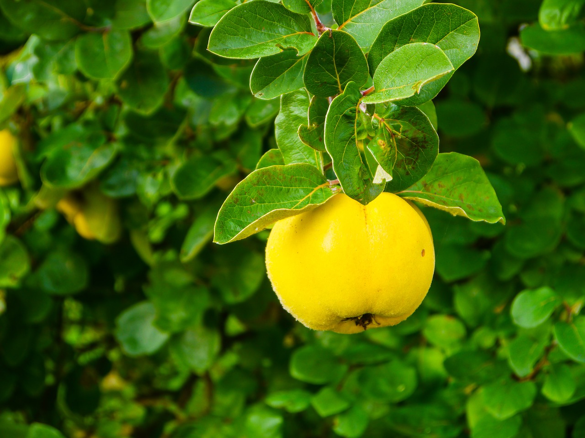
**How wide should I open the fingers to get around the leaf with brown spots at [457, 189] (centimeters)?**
roughly 4.4 centimetres

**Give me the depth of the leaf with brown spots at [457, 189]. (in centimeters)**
roughly 46.6 centimetres

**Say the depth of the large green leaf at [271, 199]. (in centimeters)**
roughly 42.2 centimetres

